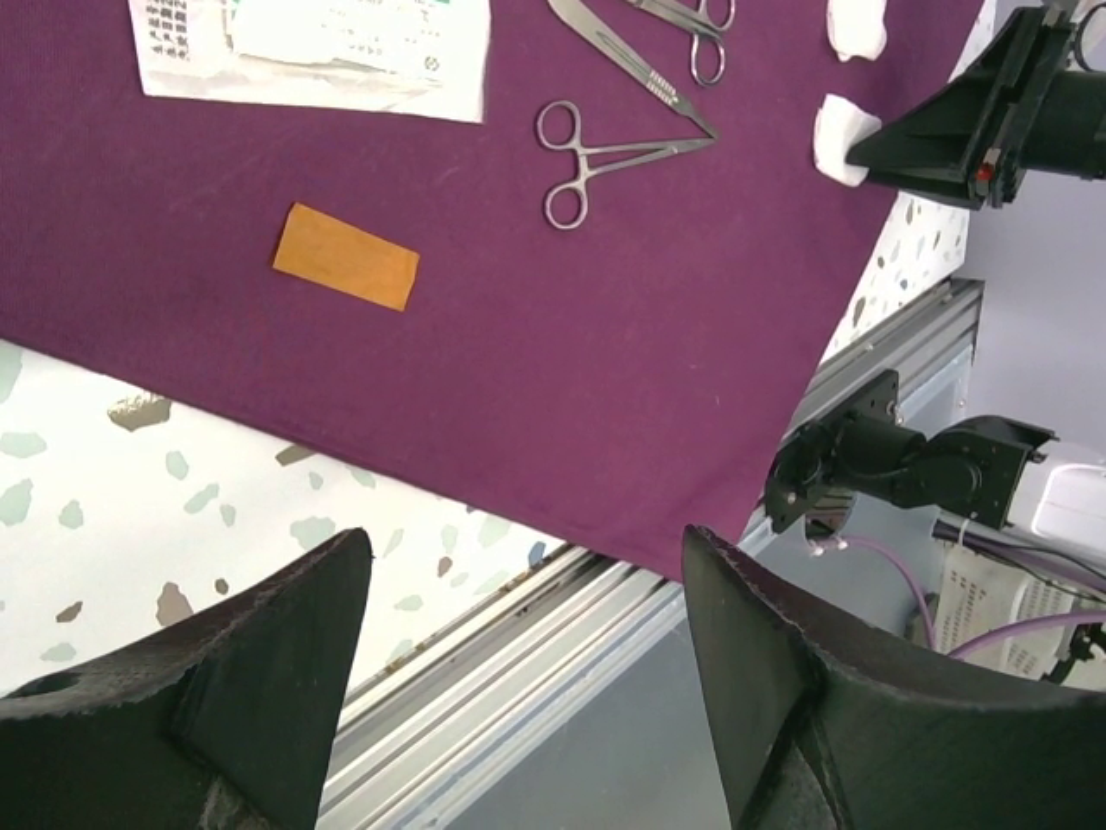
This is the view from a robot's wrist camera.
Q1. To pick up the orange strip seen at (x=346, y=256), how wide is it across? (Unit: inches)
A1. 1.0 in

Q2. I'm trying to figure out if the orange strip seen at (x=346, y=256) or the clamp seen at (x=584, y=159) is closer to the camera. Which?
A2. The orange strip

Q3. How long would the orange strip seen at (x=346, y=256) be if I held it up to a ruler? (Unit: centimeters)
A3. 5.4 cm

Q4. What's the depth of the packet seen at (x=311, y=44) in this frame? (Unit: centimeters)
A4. 23.0 cm

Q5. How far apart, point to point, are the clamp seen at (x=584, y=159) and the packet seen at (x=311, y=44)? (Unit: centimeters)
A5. 13.4 cm

